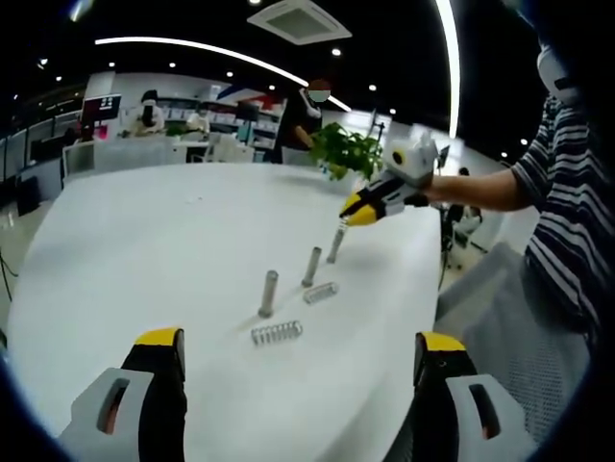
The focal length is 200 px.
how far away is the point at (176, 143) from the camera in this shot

Somewhere near 2220 mm.

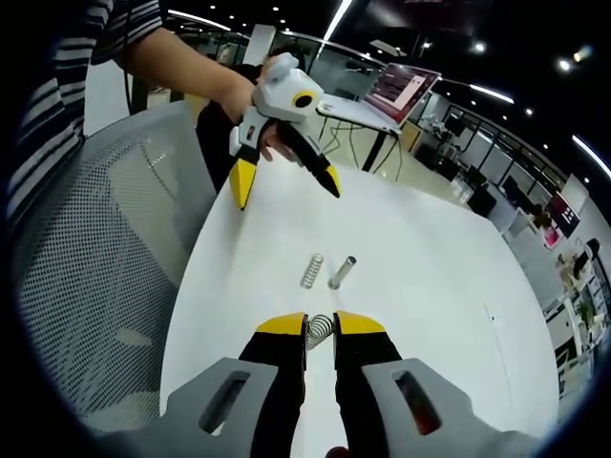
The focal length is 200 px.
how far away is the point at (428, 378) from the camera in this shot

Somewhere near 43 mm.

